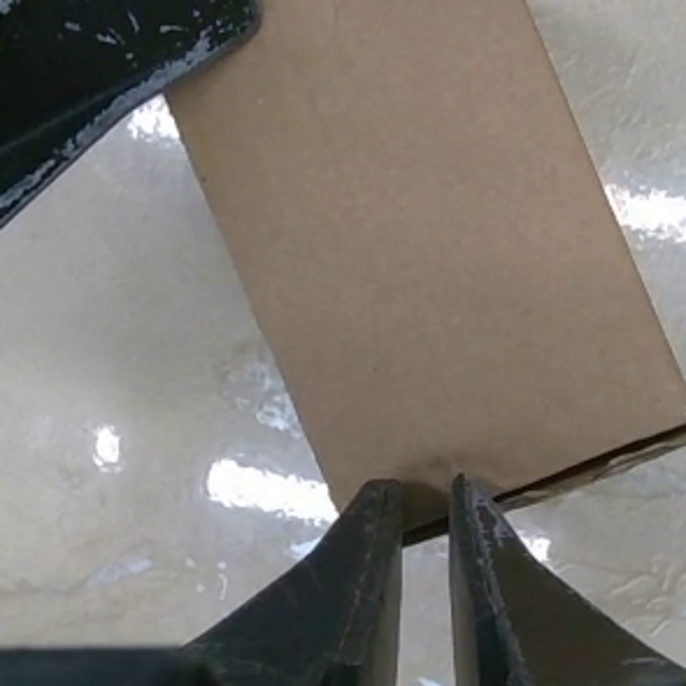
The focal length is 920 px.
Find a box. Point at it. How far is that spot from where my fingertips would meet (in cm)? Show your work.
Where the fingertips would meet: at (423, 501), depth: about 14.9 cm
Box: at (442, 282), depth: about 14.6 cm
Forward = object depth - fingertip depth = 14.6 - 14.9 = -0.3 cm
Right of the fingertips: about 0.3 cm
Down from the fingertips: about -3.5 cm
Straight-line distance = sqrt(forward^2 + right^2 + down^2) = sqrt((-0.3)^2 + 0.3^2 + (-3.5)^2) = 3.5 cm
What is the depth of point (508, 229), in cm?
14.3
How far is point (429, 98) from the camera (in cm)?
14.4
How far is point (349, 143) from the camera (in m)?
0.147
